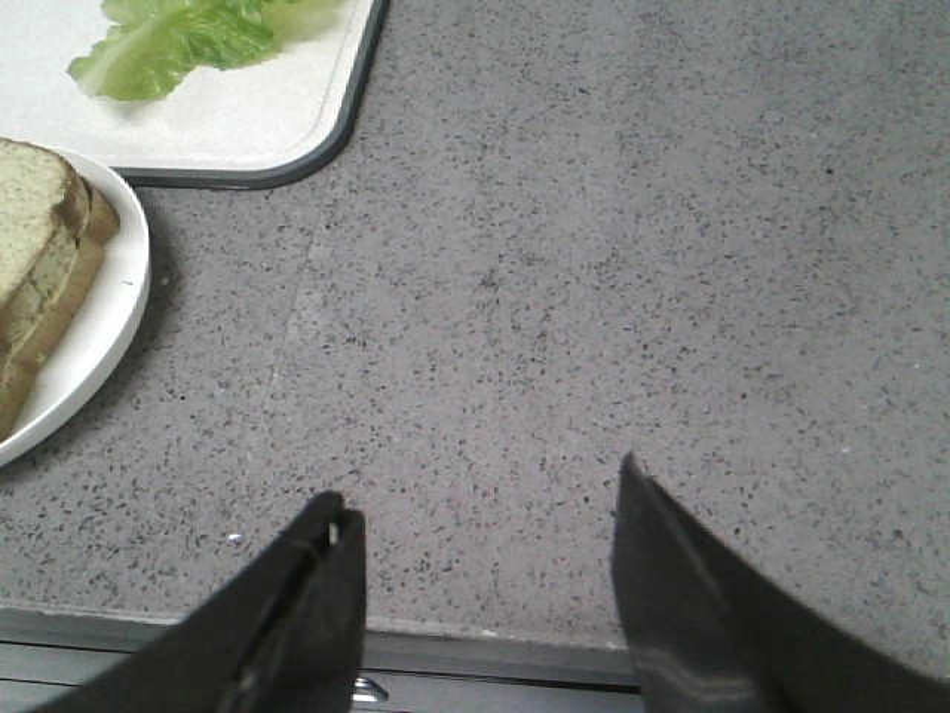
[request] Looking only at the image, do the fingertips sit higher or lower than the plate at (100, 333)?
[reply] lower
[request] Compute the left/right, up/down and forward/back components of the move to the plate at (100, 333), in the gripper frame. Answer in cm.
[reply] left 16.0 centimeters / down 3.6 centimeters / forward 19.2 centimeters
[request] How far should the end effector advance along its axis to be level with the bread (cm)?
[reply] 19.7 centimeters
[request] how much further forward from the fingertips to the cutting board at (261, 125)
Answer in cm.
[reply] 29.0 centimeters
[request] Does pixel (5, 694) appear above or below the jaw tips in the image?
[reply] below
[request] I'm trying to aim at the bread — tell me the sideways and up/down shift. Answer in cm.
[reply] left 17.2 centimeters / up 1.0 centimeters
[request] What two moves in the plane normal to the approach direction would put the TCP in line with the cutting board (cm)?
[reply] left 11.1 centimeters / up 4.1 centimeters
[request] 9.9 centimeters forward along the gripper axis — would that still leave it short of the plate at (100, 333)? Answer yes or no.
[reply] yes
